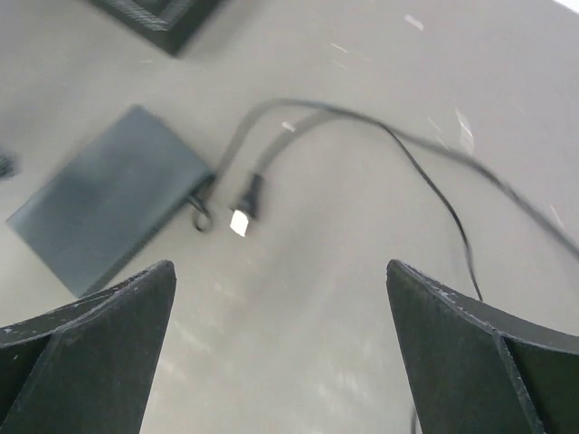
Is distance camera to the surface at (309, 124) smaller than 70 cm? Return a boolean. true
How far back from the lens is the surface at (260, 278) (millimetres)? 328 mm
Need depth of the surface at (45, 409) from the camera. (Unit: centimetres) 6.8 cm
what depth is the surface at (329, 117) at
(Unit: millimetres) 362 mm
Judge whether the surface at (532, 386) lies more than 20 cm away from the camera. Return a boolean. false
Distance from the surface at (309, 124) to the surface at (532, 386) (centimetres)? 32.5 cm
